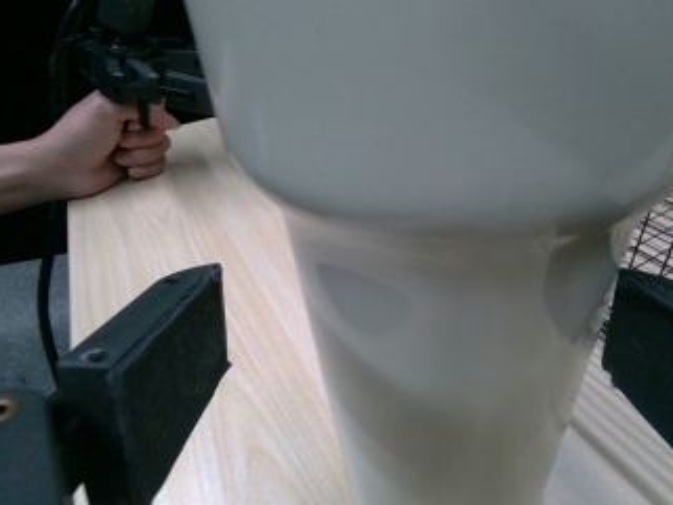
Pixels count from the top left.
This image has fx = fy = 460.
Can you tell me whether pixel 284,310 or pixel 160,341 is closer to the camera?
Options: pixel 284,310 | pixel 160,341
pixel 160,341

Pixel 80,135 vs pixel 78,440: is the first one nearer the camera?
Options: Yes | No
No

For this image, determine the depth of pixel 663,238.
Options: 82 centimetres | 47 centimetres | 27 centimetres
27 centimetres

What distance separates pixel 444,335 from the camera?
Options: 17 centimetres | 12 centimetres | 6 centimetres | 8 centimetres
8 centimetres

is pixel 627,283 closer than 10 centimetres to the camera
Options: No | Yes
Yes

